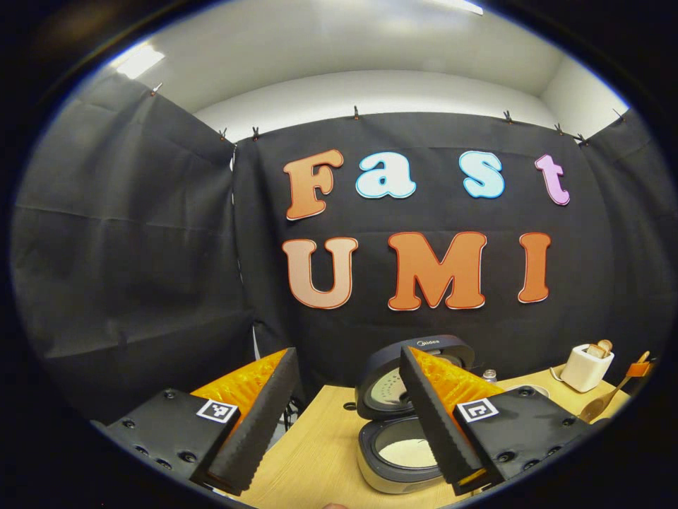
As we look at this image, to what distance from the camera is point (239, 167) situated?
100.4cm

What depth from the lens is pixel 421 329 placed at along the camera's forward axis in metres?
0.75

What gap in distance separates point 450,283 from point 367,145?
710mm

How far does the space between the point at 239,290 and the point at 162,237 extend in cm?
45.2

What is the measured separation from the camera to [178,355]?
516 millimetres

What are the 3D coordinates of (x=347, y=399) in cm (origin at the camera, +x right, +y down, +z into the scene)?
(2.8, 61.6, 68.8)

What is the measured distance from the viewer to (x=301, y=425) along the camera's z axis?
0.50 metres

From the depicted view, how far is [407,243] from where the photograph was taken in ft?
2.54

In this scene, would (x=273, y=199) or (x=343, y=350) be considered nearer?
(x=343, y=350)

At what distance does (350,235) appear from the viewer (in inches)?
33.10

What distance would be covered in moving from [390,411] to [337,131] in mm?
1140

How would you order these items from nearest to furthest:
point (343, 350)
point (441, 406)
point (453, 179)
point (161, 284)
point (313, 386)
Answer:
point (441, 406) → point (161, 284) → point (453, 179) → point (343, 350) → point (313, 386)

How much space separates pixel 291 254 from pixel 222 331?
45.7 centimetres

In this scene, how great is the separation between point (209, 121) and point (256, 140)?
0.58 metres

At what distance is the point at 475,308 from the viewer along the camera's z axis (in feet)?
2.28

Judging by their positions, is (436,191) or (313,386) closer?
(436,191)

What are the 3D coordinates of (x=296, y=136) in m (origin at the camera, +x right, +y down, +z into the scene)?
(-0.206, -0.653, 0.948)

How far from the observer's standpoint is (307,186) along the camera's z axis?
2.975ft

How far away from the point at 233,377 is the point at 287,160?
3.390 feet

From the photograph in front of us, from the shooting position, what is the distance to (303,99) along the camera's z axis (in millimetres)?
985

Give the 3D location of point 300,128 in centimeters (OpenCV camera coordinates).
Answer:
(-19.3, -71.0, 94.9)

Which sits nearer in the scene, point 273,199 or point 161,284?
point 161,284

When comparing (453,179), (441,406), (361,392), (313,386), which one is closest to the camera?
(441,406)
